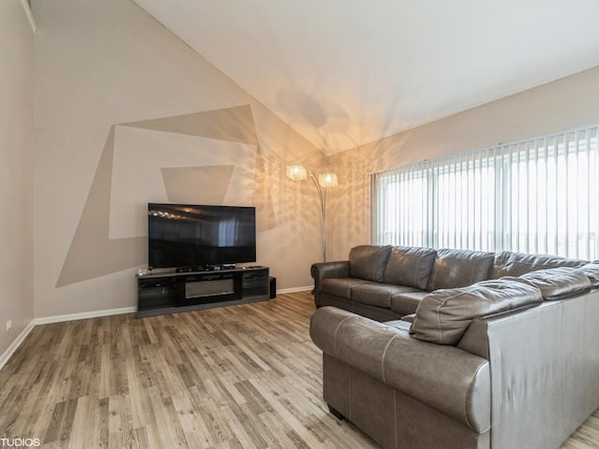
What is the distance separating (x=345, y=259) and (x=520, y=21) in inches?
159

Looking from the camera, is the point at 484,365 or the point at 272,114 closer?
the point at 484,365

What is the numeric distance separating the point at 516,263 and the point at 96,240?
4.99m

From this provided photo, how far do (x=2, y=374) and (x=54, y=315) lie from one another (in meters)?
1.59

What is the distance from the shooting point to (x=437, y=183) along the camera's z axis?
14.0 feet

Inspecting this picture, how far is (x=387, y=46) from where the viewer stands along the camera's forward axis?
3423 millimetres

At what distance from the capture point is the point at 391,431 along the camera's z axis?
5.06ft

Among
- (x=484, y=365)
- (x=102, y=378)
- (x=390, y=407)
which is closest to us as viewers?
(x=484, y=365)

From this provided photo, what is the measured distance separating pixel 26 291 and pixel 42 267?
17.7 inches

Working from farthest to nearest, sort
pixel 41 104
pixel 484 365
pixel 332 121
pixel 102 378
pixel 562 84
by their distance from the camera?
pixel 332 121, pixel 41 104, pixel 562 84, pixel 102 378, pixel 484 365

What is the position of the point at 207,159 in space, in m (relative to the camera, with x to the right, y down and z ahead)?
(-1.48, -1.05, 4.99)

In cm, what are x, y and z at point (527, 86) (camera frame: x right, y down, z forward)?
(238, -144, 332)

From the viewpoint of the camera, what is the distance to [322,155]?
617 cm

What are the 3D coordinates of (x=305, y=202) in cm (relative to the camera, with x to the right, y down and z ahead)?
(12, -42, 597)

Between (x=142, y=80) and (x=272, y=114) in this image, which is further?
(x=272, y=114)

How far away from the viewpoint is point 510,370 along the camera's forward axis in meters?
1.32

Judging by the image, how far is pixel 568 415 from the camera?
1729 mm

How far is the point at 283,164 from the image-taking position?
572 centimetres

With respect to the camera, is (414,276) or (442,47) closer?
(442,47)

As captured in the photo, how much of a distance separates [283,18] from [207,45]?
1.58m

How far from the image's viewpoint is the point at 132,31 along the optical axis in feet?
14.4

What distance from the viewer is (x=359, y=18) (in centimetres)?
322

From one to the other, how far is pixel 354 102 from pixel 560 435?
4064 millimetres
